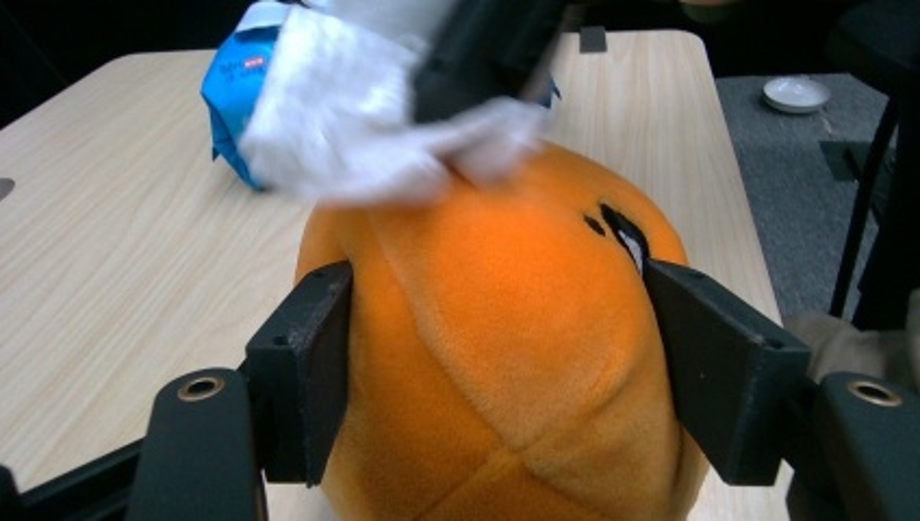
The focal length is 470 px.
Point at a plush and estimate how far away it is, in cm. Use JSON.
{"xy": [508, 424], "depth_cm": 6.9}
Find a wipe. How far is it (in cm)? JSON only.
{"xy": [337, 146], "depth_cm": 6.9}
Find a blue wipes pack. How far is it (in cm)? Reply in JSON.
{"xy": [235, 79], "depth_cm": 26.5}
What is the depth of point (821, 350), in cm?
30.0
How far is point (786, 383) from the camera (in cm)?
6.7
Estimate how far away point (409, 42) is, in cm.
8.7
